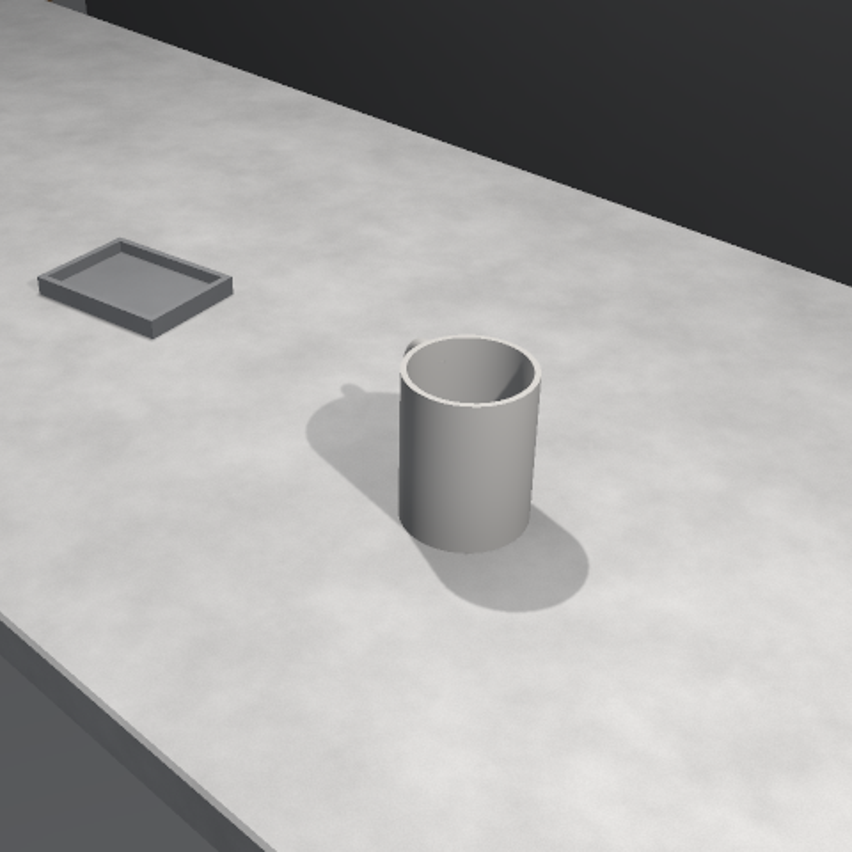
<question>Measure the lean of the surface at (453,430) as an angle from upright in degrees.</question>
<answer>0</answer>
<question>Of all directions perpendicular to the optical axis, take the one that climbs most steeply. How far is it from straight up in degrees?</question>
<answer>33</answer>
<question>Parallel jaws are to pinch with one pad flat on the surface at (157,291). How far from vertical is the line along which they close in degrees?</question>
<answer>0</answer>
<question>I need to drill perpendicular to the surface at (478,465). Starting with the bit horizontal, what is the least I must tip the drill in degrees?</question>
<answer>0</answer>
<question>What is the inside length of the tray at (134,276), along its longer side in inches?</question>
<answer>4</answer>
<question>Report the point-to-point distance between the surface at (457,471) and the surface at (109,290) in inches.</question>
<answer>13</answer>
